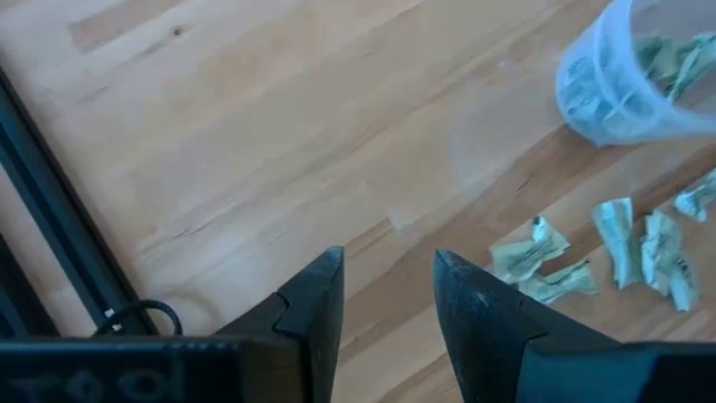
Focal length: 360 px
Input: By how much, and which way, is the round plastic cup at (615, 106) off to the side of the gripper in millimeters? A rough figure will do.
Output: Right by 138 mm
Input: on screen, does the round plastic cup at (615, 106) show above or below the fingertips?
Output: Above
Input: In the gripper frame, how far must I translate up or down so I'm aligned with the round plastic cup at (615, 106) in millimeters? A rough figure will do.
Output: Up by 38 mm
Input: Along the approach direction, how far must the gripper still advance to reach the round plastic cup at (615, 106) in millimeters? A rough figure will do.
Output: Approximately 119 mm
